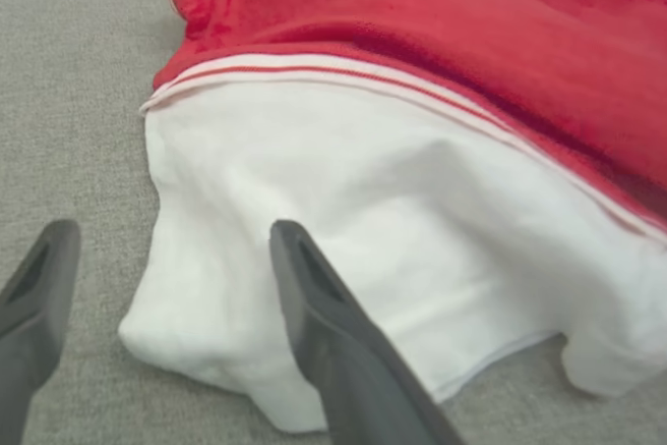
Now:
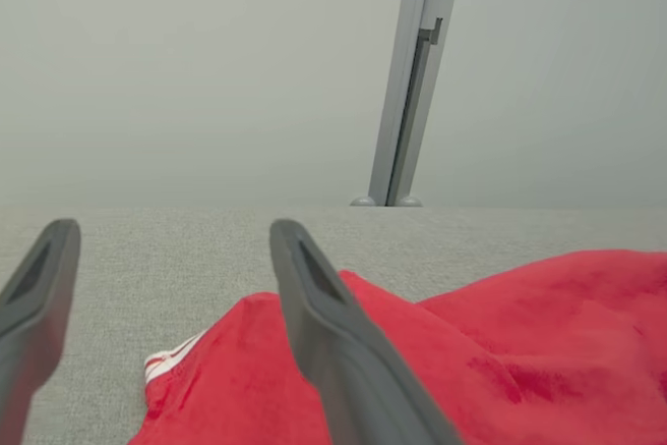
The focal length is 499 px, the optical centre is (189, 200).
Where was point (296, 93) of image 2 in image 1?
out of view
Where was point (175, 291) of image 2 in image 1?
[19, 56]
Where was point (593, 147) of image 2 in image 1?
out of view
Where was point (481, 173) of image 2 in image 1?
out of view
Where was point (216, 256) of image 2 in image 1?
[83, 8]
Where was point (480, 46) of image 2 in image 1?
out of view
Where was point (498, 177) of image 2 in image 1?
out of view
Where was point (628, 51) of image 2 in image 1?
out of view
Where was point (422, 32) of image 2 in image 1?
out of view
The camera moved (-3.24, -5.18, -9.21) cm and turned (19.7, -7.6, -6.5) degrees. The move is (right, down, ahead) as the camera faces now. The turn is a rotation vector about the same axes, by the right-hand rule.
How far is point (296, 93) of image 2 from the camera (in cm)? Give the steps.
Match in image 1: out of view, so can't triangulate
Depth by eye ≈ 68.8 cm
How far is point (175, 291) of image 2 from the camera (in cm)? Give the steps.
Match in image 1: (19, 56)
Lens distortion: small
Without the rotation = (19, 56) rotated by (-19.7, 7.6, 6.5) degrees = (102, 220)
Parallax in x = 102 - 175 = -73 px
Pixels from centre = 102 - 189 = -87 px
Depth = (focal length * move right - pixels from centre * move ahead) / parallax = (499 * (-3.24) - (-87) * (-9.21)) / (-73) = (-1616.76 - 801.27) / (-73) = -2418.03 / (-73) = 33.1 cm
